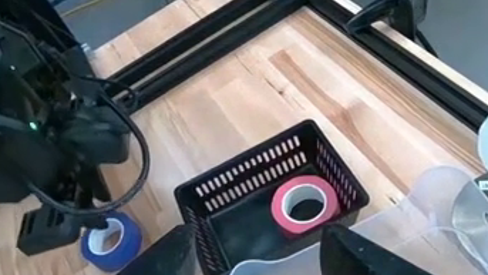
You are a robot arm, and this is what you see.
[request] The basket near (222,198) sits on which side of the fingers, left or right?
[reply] Left.
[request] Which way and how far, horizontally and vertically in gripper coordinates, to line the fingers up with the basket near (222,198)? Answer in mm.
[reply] 11mm left / 148mm down.
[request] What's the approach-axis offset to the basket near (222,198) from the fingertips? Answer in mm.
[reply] 337mm.
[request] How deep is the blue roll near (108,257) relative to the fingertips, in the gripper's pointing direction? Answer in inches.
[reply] 12.6in.
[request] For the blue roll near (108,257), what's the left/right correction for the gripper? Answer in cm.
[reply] 12.9cm left.
